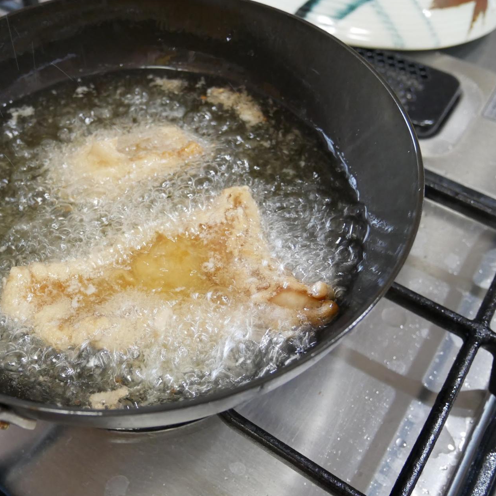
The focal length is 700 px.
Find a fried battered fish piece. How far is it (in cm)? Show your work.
Position in the image: (164, 281)
Opposite edges: (0, 305), (325, 284)
Size in the image = sqrt((325 - 0)**2 + (305 - 284)**2) = 326 px
Actual size ~ 14.9 cm
Distance from the camera = focal length * actual size / size in the image = 700 * 14.9 / 326 = 32.0 cm
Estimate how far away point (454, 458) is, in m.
0.31
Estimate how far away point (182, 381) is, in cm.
29.8
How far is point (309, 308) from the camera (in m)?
0.31
